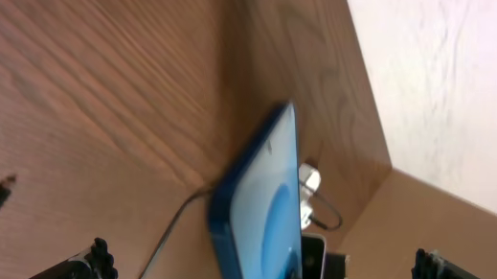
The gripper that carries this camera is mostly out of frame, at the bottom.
How far should the end effector advance along its axis to be level with the phone at (x=255, y=212)? Reply in plain English.
Answer: For the fingertips to be even with the phone at (x=255, y=212), the arm must advance 0.017m.
Say the move that gets the fingers lined up with the phone at (x=255, y=212). Reply in plain English.
Answer: The horizontal and vertical correction to target the phone at (x=255, y=212) is 0.003m to the left and 0.009m up.
